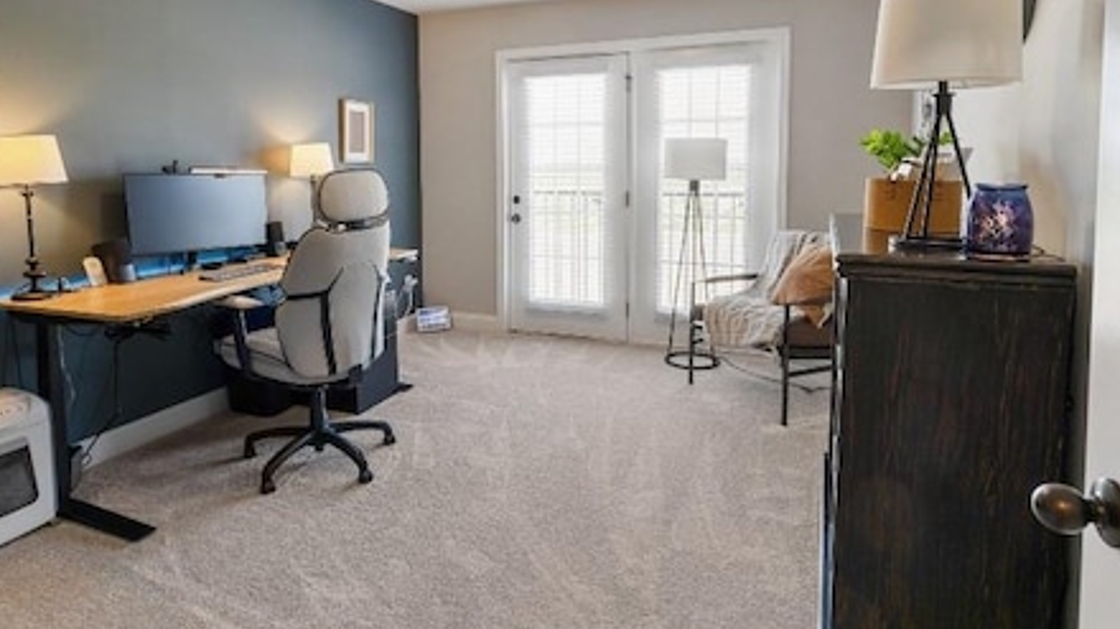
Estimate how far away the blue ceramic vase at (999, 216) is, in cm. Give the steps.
Opposite edges: (999, 184), (999, 257)
Physical size ≈ 15.4 cm
Apparent size = 257 - 184 = 73 px
Focal length ≈ 710 px
Distance = focal length · physical size / apparent size = 710 · 15.4 / 73 = 149.8 cm
